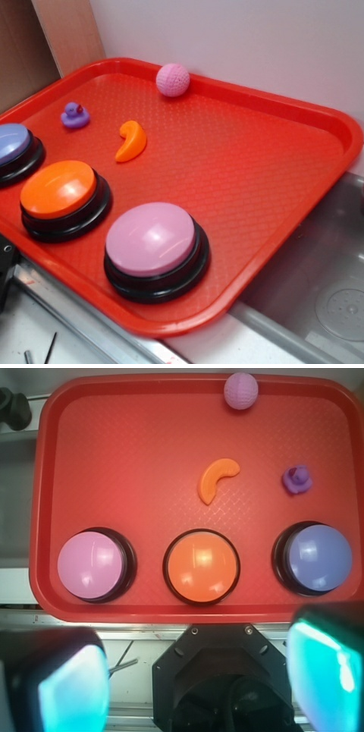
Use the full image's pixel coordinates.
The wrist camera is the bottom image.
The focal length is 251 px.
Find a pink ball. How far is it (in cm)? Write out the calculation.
Position in the image: (240, 389)
Edges: (223, 391), (258, 391)
Span in pixels = 258 − 223 = 35 px
True span ≈ 4.1 cm
Depth = focal length × true span ÷ span in pixels = 251 × 4.1 ÷ 35 = 29.4 cm
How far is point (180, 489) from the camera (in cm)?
29.7
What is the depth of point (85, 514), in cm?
29.4
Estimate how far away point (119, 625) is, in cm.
28.7
